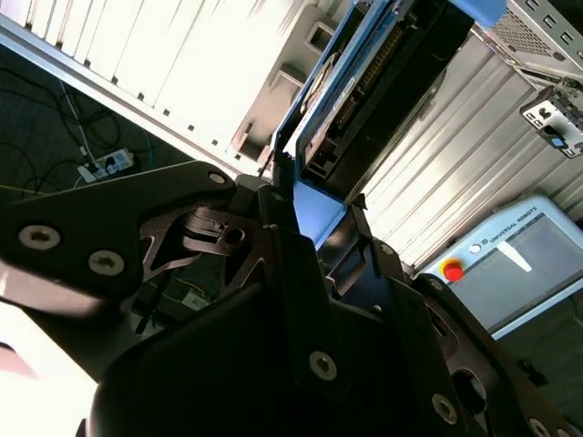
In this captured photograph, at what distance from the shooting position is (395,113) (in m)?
0.127

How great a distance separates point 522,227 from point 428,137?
0.206m

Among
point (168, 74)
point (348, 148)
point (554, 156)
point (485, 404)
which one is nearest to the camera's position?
point (485, 404)

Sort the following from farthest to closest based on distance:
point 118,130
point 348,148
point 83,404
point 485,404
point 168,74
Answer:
1. point 118,130
2. point 168,74
3. point 348,148
4. point 485,404
5. point 83,404

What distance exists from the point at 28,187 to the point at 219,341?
1803 millimetres

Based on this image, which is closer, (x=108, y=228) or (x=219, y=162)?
(x=108, y=228)

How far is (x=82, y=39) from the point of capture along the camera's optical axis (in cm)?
47.0

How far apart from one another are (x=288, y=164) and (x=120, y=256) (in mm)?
87

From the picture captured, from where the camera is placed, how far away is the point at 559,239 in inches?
22.10

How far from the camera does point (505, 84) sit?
47.8cm

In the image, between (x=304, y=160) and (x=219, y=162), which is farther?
(x=219, y=162)

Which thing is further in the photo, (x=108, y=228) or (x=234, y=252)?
(x=234, y=252)

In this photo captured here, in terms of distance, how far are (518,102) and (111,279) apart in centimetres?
57.4

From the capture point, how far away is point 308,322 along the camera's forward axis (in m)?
0.073

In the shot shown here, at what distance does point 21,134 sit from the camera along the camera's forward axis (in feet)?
4.565

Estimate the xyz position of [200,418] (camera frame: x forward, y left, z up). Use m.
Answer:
(0.055, 0.014, -0.031)

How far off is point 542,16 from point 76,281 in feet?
1.231

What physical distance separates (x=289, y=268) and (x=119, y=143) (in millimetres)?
1505

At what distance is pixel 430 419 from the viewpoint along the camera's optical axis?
6.7 centimetres

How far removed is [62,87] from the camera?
1.301 meters

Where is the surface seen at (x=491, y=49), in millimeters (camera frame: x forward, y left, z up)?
(455, -257, 214)

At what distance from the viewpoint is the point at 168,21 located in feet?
1.494

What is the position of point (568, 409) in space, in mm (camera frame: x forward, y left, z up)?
(2120, -1653, -1143)
